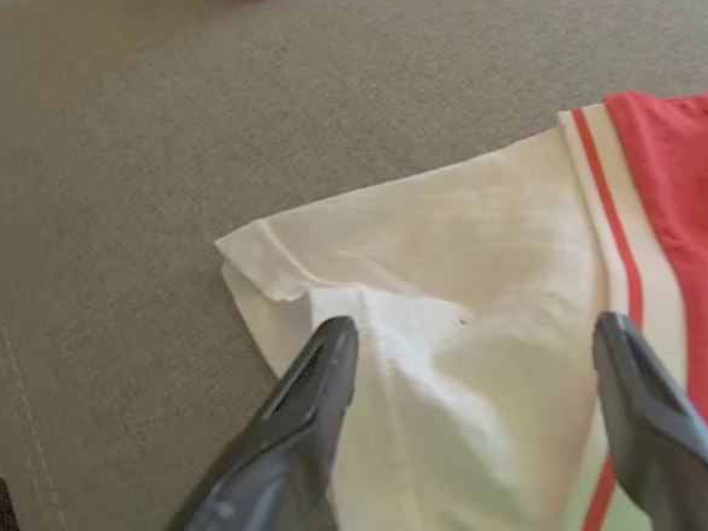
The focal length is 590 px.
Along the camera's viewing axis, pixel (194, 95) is 29.7 centimetres out.
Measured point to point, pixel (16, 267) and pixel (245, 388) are 12.9 centimetres apart.
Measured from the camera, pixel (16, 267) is 26.5 centimetres away.
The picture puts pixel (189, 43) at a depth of 32.2 centimetres.
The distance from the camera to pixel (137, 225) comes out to 25.5 centimetres.
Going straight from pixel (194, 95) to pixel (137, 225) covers 7.7 centimetres.
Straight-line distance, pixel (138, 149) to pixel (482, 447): 21.2 centimetres.
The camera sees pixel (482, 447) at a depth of 13.9 centimetres.
